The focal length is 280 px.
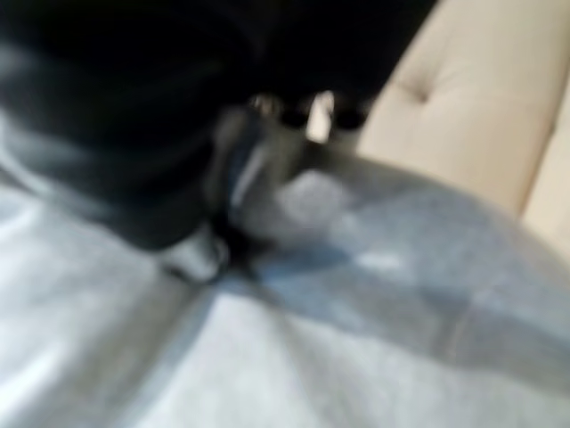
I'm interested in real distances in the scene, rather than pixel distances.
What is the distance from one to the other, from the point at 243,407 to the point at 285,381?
0.040ft

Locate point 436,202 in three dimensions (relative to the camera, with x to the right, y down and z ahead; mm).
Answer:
(58, -9, 99)

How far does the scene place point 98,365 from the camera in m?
0.08

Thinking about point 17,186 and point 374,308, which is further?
point 17,186

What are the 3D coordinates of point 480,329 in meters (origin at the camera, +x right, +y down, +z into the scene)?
(0.061, 0.030, 0.083)

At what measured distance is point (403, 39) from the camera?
0.07 metres

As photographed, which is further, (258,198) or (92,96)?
(258,198)

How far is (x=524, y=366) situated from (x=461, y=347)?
0.052ft

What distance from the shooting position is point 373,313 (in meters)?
0.09

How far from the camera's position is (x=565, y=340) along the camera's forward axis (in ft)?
0.26

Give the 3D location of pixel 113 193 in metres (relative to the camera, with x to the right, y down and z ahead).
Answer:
(-0.034, -0.007, 0.061)

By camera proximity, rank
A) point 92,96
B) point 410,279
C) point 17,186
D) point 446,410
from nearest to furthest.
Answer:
1. point 92,96
2. point 446,410
3. point 410,279
4. point 17,186

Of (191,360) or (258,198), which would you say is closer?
(191,360)

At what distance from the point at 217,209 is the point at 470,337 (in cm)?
8.6

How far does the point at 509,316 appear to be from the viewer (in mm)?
84

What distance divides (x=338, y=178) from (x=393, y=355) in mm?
59

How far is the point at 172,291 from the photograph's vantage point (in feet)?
0.30

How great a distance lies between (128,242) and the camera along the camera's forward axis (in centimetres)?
7.7

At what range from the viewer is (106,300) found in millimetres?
90

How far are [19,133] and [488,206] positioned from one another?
5.18 inches

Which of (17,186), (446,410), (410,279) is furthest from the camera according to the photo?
(17,186)

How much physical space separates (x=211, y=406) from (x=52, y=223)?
89 millimetres

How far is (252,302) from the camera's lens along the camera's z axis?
0.09 m
